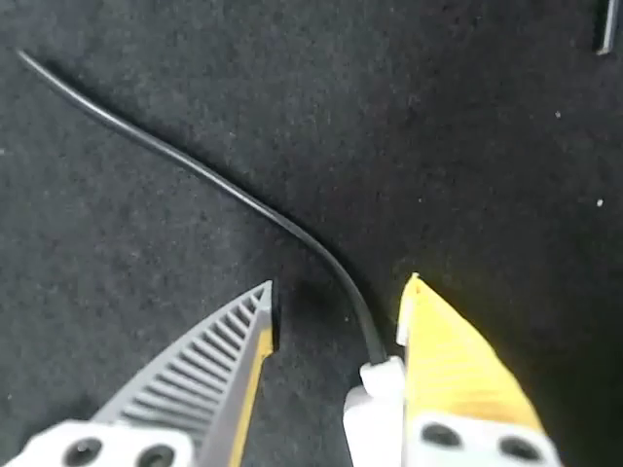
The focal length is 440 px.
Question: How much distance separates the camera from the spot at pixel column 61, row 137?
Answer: 13.0 centimeters

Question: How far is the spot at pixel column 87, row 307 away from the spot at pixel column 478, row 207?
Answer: 11.8 centimeters

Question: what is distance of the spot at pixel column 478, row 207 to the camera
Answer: 12.5 centimeters

